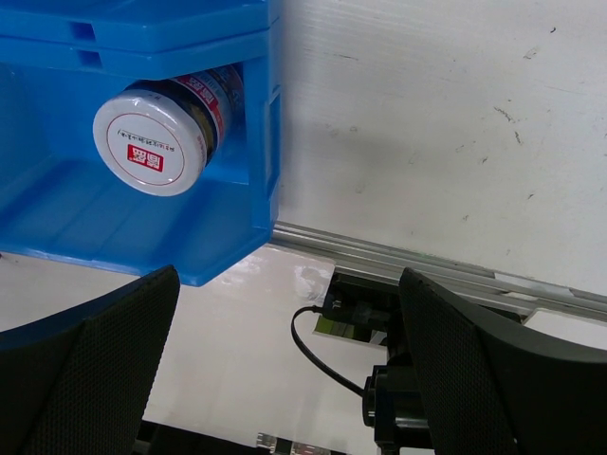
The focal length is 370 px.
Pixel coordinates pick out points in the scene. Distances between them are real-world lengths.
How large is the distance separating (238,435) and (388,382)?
57.8 cm

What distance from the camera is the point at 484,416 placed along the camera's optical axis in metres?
0.079

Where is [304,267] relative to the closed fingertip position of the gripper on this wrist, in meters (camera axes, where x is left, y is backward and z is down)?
(-0.008, -0.235, 0.019)

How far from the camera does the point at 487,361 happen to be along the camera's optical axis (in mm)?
77

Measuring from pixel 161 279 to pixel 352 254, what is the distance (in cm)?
25.6

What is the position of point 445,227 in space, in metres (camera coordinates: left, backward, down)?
(-0.125, -0.327, -0.005)

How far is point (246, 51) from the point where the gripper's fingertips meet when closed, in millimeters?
124

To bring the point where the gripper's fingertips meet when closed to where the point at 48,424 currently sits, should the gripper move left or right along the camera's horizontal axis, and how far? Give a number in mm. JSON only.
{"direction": "left", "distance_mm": 46}

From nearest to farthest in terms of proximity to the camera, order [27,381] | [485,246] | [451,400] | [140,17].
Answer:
[27,381]
[451,400]
[140,17]
[485,246]

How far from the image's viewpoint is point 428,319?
11.5cm

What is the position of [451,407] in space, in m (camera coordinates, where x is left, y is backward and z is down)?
(-0.039, -0.096, 0.045)

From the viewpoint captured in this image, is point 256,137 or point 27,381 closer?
point 27,381

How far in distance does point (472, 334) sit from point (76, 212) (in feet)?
0.989

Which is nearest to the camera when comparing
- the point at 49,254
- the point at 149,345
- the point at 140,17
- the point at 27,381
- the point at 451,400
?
the point at 27,381

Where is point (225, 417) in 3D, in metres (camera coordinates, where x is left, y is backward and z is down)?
(0.150, -0.703, 0.352)

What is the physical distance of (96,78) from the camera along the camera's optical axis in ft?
0.943

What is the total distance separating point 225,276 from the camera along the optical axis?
416 mm

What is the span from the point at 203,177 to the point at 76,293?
0.303m

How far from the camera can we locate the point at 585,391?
0.167 feet

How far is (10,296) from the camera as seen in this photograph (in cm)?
53.0

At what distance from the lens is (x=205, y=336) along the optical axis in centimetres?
51.1

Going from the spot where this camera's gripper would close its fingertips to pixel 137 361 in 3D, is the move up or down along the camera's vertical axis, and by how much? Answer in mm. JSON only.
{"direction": "down", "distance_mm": 23}

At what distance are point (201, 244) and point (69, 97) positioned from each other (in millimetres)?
170

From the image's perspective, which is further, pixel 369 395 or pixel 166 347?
pixel 166 347

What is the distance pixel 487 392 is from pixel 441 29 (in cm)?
22.7

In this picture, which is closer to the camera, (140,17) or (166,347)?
(140,17)

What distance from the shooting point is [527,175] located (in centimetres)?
28.3
